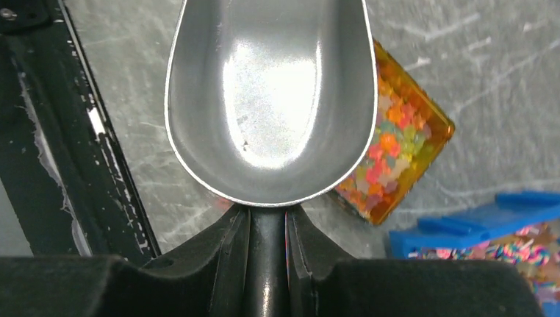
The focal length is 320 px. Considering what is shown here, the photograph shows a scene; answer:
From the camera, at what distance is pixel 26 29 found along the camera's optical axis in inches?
13.92

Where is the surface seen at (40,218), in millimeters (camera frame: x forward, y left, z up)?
(351, 268, -66)

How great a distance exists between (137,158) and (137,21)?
0.536 ft

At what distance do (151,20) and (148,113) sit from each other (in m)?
0.11

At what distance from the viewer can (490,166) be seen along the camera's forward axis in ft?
1.56

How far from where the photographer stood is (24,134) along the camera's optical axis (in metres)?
0.35

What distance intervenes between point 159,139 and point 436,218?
1.209ft

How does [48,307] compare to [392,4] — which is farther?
[392,4]

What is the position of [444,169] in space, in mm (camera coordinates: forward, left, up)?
(460, -238, -16)

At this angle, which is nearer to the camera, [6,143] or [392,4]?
[6,143]

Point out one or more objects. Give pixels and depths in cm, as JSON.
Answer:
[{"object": "metal scoop", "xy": [272, 91], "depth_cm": 14.7}]

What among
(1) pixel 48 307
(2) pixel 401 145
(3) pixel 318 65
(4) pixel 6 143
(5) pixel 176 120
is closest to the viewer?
(1) pixel 48 307

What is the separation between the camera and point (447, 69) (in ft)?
1.52

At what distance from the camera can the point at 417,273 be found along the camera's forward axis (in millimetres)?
33

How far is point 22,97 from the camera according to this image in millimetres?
350

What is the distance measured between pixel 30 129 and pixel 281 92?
34.4cm

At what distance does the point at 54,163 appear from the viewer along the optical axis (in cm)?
35.7

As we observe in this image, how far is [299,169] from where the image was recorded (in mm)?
141
